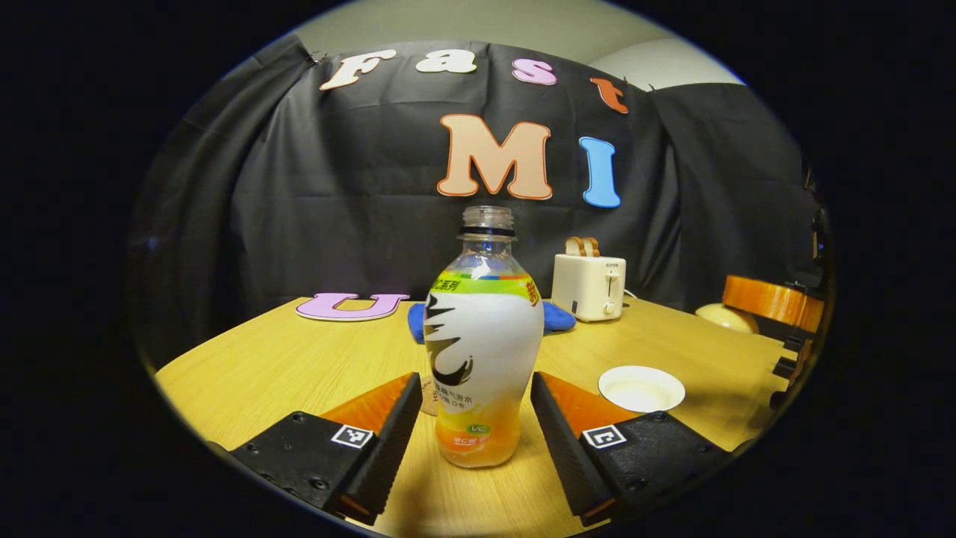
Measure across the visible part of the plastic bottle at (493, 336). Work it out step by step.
True size ≈ 5.9 cm
Edge pixels: (425, 336), (541, 336)
Size in pixels = 541 - 425 = 116 px
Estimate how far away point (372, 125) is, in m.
0.601
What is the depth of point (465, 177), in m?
0.678
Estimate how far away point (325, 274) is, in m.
0.640
